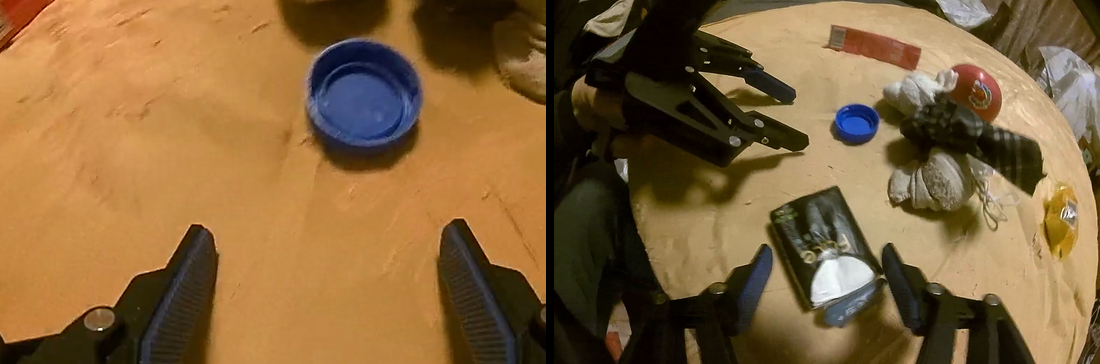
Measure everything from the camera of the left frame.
Input: Can you estimate how wide the blue bottle cap located at <365, 103> actually is?
Output: 3.7 centimetres
